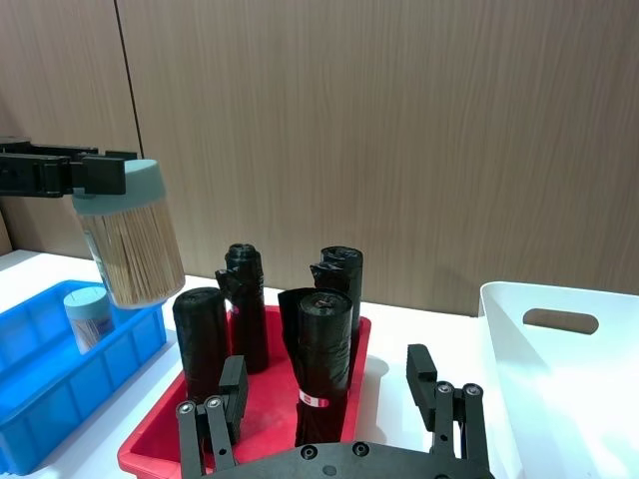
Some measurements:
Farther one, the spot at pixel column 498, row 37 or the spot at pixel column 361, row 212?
Farther: the spot at pixel column 361, row 212
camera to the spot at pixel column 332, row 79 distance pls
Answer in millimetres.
Roughly 544 millimetres.
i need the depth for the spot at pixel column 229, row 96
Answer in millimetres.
600 millimetres, roughly.
